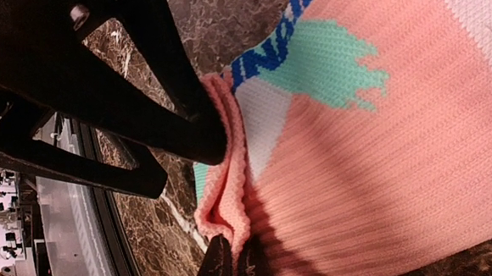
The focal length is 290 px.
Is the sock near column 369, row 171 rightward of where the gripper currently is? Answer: Yes
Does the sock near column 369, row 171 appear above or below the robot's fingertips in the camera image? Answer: Above
